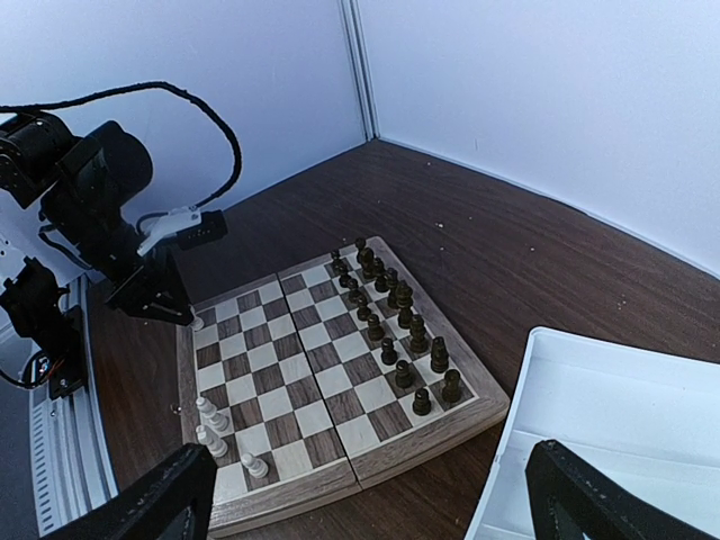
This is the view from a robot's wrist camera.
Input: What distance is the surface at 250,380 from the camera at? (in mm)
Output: Somewhere near 354 millimeters.
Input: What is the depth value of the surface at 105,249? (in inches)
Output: Its depth is about 12 inches.
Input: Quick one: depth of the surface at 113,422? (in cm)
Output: Estimated at 35 centimeters.
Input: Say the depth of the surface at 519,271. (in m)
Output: Approximately 0.45 meters.
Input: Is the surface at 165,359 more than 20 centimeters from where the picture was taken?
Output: yes
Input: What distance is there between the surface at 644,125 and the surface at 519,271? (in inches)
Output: Roughly 11 inches.
